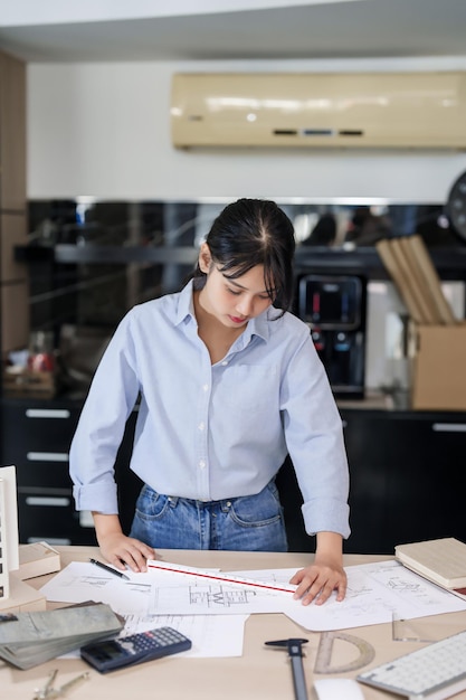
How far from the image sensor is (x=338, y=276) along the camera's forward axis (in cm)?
358

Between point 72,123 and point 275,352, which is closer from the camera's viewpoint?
point 275,352

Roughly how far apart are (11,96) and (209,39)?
0.94 meters

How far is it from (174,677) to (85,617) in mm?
178

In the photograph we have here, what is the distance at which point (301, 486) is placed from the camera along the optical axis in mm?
1816

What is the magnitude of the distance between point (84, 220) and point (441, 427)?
1.80 metres

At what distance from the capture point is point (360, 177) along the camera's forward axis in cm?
377

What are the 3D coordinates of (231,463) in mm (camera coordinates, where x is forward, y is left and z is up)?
(1840, 2, -237)

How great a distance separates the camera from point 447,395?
11.2 ft

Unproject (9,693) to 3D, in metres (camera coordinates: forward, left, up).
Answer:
(1.23, 0.31, -0.48)

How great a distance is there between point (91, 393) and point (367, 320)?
2.18 meters

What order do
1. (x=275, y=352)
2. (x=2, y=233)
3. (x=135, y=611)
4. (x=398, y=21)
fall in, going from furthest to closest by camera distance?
1. (x=2, y=233)
2. (x=398, y=21)
3. (x=275, y=352)
4. (x=135, y=611)

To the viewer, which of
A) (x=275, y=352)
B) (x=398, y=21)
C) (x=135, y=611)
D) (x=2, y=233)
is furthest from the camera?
(x=2, y=233)

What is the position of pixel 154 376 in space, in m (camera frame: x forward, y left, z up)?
(1.87, 0.17, -0.06)

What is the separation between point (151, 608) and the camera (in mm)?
1512

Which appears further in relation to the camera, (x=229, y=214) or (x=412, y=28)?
(x=412, y=28)

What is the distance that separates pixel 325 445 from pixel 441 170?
2.29 m

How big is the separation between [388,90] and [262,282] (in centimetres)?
205

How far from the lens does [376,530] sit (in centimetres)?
344

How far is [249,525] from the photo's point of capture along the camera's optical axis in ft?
6.19

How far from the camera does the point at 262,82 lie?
137 inches

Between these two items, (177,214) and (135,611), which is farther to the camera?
(177,214)

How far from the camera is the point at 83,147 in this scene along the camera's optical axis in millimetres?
3908
